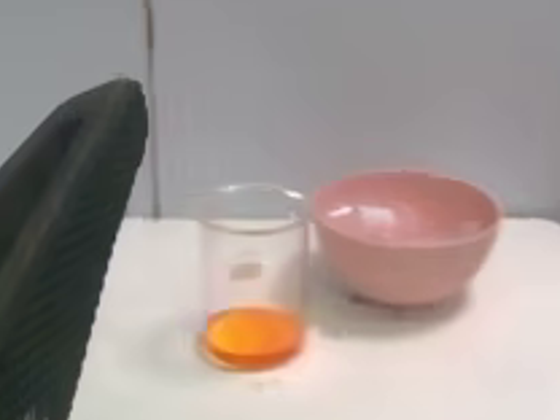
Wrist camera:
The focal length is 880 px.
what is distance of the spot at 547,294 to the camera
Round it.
Approximately 69 cm.
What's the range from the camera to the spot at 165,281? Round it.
Somewhere near 72 cm.
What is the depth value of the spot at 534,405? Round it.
Around 56 cm.
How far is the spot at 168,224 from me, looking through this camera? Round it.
81 cm, roughly.
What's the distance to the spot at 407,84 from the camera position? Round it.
Roughly 78 cm.
